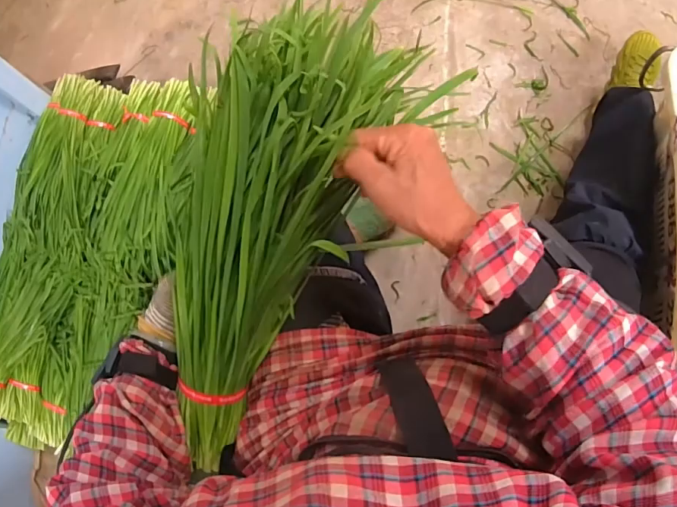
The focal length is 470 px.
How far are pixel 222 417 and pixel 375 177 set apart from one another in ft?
0.88

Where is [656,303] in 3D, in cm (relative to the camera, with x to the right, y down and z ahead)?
(44.0, 8.5, 53.8)

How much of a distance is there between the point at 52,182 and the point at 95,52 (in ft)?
2.31

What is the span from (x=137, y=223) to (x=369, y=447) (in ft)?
2.18

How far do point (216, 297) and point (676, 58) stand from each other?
653 millimetres

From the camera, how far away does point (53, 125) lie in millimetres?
883

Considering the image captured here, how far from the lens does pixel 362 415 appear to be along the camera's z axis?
33.5cm

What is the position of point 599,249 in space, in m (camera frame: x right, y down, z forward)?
(0.341, 0.003, 0.544)

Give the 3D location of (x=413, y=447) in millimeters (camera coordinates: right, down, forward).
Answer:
(52, 136, 302)

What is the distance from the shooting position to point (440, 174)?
32.5 centimetres

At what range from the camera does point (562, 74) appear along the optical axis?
0.90 metres

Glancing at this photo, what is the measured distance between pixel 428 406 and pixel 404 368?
0.187 feet

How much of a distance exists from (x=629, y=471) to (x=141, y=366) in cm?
41.8

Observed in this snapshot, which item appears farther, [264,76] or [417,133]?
[264,76]

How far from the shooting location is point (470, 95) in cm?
92.0

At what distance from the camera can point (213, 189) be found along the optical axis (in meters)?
0.37

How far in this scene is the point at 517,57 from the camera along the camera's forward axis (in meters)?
0.93

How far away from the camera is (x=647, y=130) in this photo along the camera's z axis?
637 mm

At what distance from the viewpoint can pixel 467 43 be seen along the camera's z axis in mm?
975
